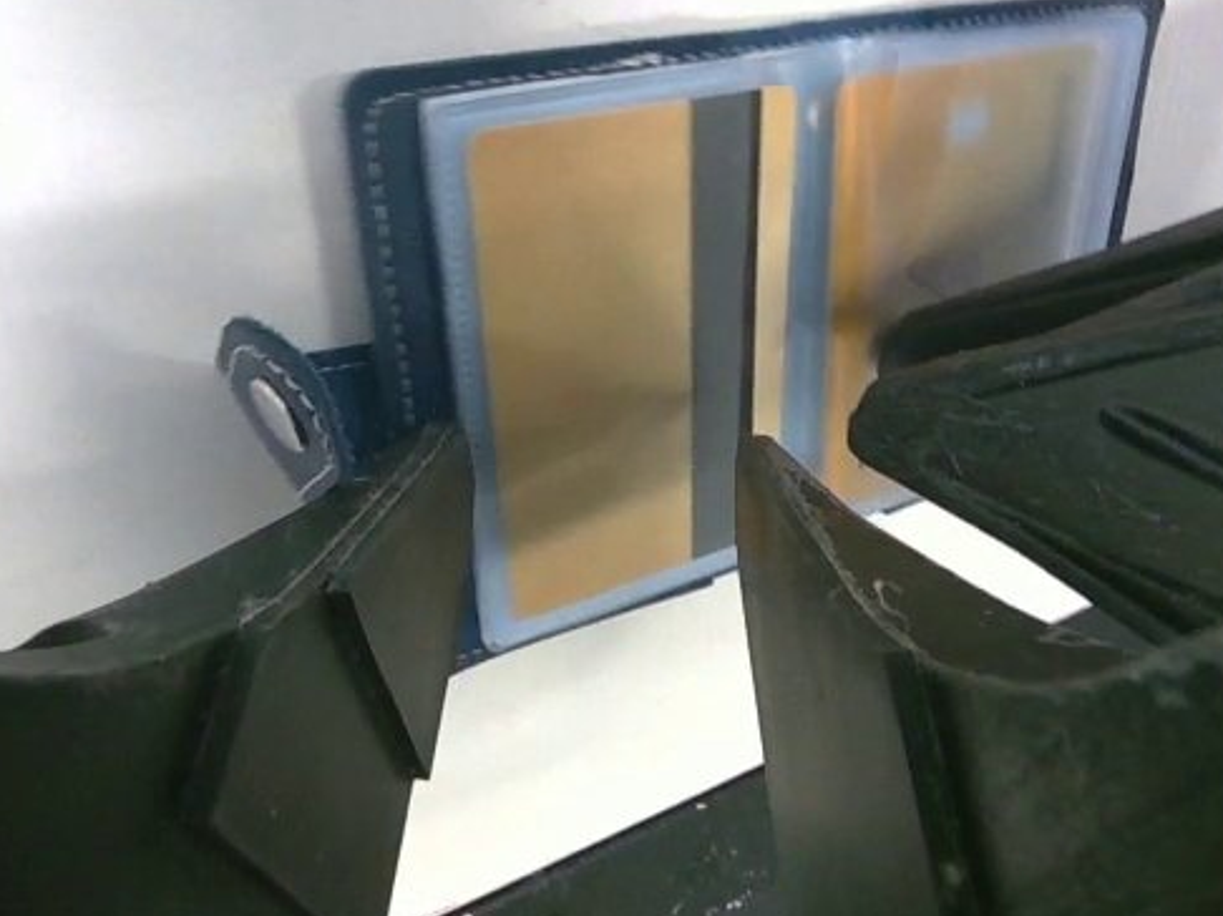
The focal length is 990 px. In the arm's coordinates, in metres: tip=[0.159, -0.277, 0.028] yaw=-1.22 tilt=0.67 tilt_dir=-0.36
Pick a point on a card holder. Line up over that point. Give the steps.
Card holder: pixel (647, 250)
Spot straight below the gripper: (577, 423)
Error right in the picture ≈ 0.011 m
Error up in the picture ≈ 0.028 m
Picture right, in the arm's axes = (cos(yaw), sin(yaw)) = (cos(-1.22), sin(-1.22)) = (0.344, -0.939)
Picture up, in the arm's axes = (-sin(yaw), cos(yaw)) = (0.939, 0.344)
Move = error right × picture right + error up × picture up = 0.011 × (0.344, -0.939) + 0.028 × (0.939, 0.344) = (0.030, -0.001) m
Target = tip + move = (0.159, -0.277) + (0.030, -0.001) = (0.189, -0.278) m
Distance to move = √(0.030² + (-0.001)²) = 0.030 m
Lined up already (within 0.02 m)? 0.030 ≥ 0.02, so no
